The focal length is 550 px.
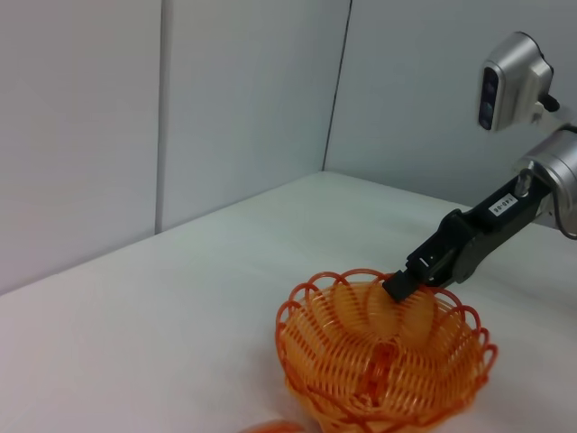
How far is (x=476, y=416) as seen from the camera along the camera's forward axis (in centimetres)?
36.1

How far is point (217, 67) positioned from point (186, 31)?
0.210 feet

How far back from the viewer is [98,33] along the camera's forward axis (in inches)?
16.83

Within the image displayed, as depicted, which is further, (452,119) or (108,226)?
(452,119)

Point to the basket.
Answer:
(383, 365)

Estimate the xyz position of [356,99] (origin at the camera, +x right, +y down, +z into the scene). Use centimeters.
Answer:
(11.4, -18.3, 84.3)

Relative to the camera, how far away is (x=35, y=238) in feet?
1.433

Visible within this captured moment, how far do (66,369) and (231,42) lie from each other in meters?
0.367

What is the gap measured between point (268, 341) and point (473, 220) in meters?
0.175

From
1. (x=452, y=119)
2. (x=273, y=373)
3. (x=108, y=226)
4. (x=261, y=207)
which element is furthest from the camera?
(x=452, y=119)

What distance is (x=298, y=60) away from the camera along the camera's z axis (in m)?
0.711

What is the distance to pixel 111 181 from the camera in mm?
488

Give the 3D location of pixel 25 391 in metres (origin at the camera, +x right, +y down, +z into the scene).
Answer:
(-0.152, 0.102, 0.330)

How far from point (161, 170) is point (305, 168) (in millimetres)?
328

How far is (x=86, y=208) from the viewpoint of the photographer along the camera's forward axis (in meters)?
0.473

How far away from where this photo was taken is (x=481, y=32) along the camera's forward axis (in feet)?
2.430

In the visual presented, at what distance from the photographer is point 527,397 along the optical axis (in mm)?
389

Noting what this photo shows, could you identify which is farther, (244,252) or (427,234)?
(427,234)
